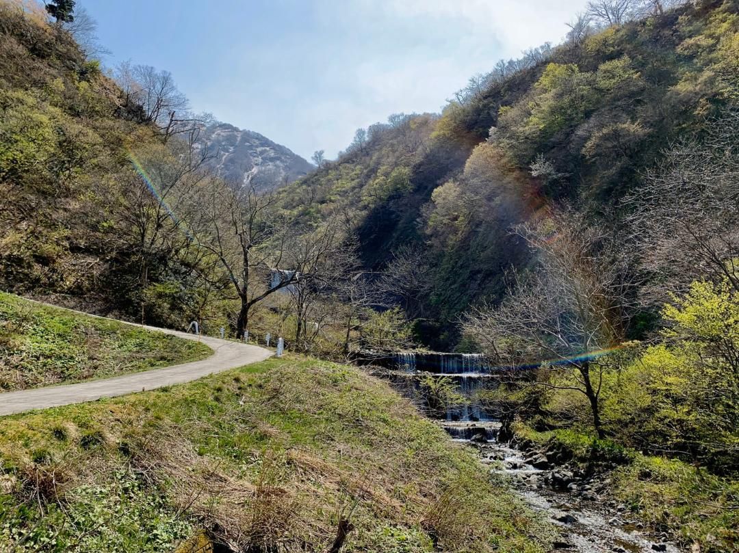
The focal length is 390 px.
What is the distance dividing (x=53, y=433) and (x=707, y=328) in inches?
475

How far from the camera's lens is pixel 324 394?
11430mm

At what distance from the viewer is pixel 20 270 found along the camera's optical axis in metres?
17.0

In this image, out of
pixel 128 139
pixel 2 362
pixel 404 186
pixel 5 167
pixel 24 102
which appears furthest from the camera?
pixel 404 186

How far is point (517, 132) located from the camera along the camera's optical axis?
3734 cm

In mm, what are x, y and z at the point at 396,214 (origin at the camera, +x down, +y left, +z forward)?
(-9751, -4232, 61500)

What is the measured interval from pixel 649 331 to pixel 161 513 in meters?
23.0

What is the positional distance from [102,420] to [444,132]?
6127 cm

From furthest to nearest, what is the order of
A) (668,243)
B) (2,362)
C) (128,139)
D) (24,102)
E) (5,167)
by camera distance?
1. (128,139)
2. (24,102)
3. (5,167)
4. (668,243)
5. (2,362)

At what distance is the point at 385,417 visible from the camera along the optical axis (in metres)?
11.4

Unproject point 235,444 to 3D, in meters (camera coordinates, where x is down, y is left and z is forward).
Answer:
(3.02, 2.40, 7.05)

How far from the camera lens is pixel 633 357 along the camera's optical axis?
52.0 ft

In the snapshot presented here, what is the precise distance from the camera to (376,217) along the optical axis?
6325 cm

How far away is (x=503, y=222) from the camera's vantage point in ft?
125

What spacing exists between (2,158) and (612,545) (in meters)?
29.1

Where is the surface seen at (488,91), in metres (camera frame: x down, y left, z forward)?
(-28.30, -18.12, 59.94)

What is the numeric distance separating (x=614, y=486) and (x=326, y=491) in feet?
32.2

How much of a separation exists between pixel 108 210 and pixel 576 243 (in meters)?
26.1

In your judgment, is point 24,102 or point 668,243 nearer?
point 668,243

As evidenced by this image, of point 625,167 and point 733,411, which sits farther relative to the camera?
point 625,167

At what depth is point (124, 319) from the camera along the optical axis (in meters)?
19.1

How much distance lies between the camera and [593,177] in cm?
3070

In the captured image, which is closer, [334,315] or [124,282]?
[124,282]
